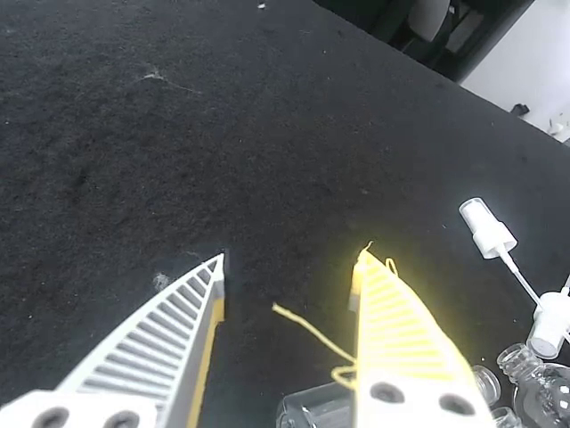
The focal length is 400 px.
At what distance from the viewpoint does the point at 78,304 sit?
0.607 feet

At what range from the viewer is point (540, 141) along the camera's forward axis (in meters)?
0.41

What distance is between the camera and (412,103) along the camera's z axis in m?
0.38

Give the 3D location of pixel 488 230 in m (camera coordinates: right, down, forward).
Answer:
(0.151, 0.016, 0.287)

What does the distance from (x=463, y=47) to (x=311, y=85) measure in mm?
1606

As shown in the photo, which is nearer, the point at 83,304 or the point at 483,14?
the point at 83,304

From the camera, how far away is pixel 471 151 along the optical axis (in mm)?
360

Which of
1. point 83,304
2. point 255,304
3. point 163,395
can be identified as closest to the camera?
point 163,395

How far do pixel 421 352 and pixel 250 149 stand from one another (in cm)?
20.5

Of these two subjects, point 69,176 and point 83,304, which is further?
point 69,176

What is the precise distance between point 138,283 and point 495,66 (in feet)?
6.25

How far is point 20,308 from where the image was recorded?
177 millimetres

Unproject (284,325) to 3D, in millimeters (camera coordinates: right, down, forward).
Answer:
(6, 61, 211)

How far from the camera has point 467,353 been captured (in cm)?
23.5

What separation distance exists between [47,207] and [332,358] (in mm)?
165

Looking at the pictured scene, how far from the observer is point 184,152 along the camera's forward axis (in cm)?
25.5

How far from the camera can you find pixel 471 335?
244 millimetres

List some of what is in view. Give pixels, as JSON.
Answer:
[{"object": "yellow thread", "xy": [315, 332]}]
